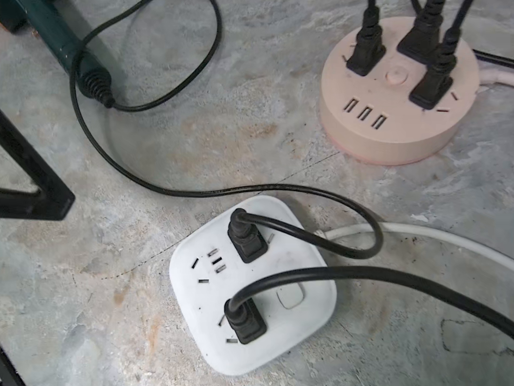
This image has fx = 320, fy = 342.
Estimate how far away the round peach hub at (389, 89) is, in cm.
22.9
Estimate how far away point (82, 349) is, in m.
0.251
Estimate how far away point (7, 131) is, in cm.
13.2
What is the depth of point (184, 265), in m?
0.222
